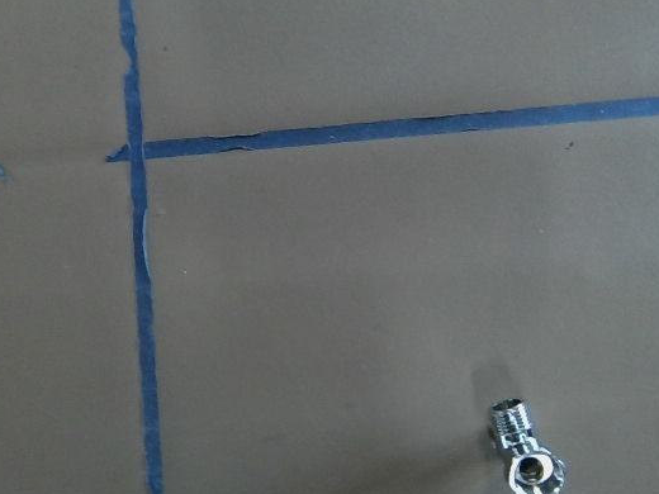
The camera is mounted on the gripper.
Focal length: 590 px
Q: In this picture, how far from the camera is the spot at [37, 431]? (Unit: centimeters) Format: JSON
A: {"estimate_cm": 34.5}
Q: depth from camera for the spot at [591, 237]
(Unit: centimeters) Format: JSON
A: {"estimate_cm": 31.9}
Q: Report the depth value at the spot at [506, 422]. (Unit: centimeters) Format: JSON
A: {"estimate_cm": 28.8}
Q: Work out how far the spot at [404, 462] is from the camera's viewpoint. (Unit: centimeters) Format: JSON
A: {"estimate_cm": 32.8}
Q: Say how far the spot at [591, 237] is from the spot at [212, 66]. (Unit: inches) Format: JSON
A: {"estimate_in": 9.1}
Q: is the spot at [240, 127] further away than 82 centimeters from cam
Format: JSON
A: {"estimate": false}
